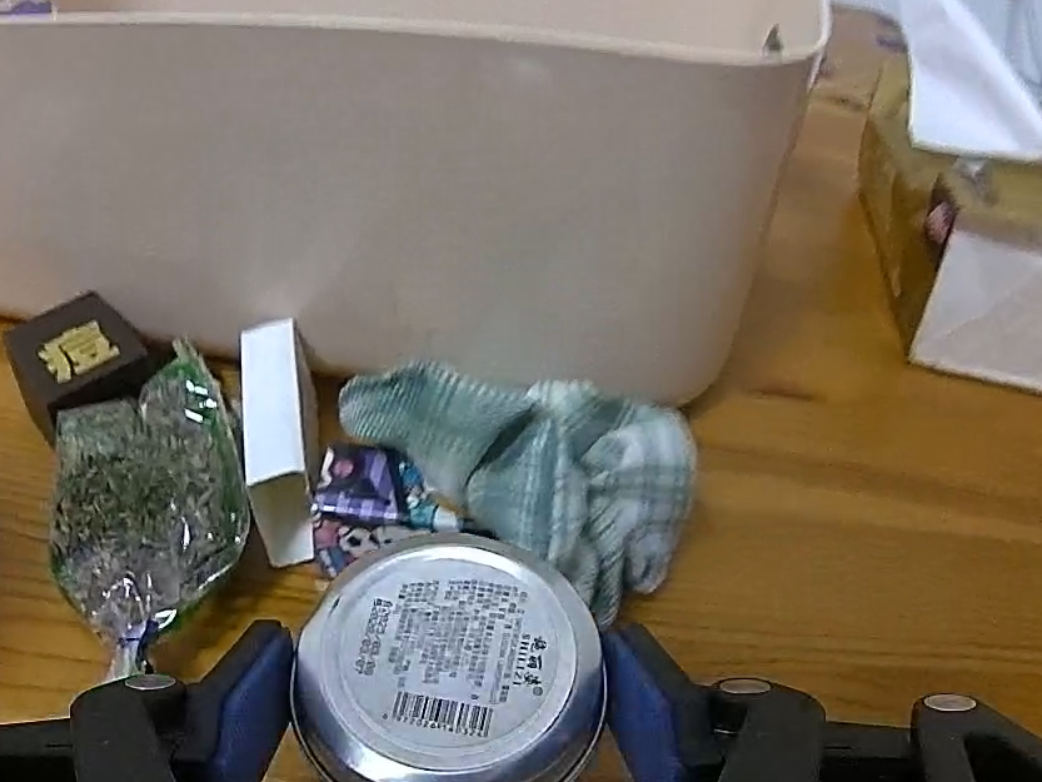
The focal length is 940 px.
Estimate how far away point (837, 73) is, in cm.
49.4
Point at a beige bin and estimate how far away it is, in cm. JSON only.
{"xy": [335, 202], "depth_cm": 22.0}
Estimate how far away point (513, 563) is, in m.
0.140
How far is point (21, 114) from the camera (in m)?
0.218
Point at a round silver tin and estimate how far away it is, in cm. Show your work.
Location: (450, 677)
Edge pixels: (293, 683), (602, 683)
Size in pixels = 602 - 293 = 309 px
Actual size ~ 4.3 cm
Depth = focal length * actual size / size in pixels = 940 * 4.3 / 309 = 13.1 cm
